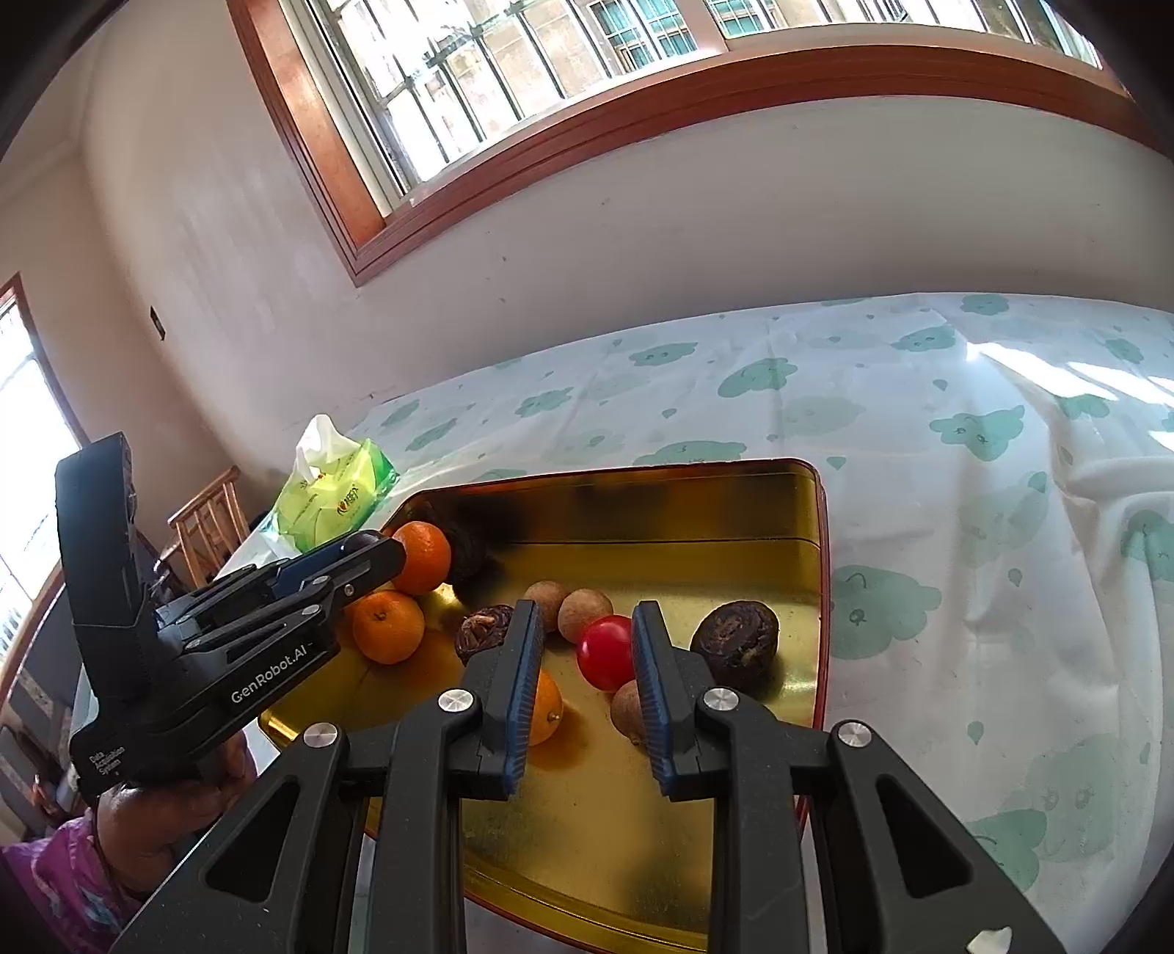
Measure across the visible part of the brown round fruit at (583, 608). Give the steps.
Real size ≈ 2.5 cm
Endpoints: (558, 631), (602, 593)
Apparent size = √((602 - 558)² + (631 - 593)²) = 58 px
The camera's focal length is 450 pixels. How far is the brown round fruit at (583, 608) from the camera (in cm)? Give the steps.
Depth = focal length · real size / apparent size = 450 · 2.5 / 58 = 19.4 cm
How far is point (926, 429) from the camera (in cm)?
20.7
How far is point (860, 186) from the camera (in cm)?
34.8
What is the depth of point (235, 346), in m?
1.180
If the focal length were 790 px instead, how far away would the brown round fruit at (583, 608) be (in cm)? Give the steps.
Depth = focal length · real size / apparent size = 790 · 2.5 / 58 = 34.1 cm
